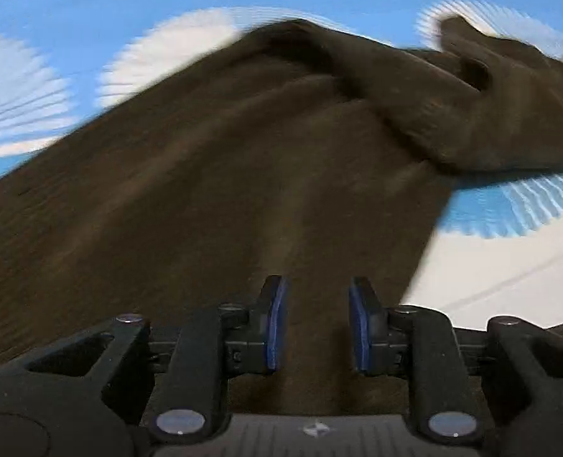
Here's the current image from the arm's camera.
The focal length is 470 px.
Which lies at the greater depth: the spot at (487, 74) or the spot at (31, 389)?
spot at (487, 74)

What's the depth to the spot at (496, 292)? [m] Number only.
0.267

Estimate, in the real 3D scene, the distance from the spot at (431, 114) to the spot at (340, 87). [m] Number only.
0.068

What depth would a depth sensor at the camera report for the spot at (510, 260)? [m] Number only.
0.283

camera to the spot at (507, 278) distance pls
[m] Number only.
0.275

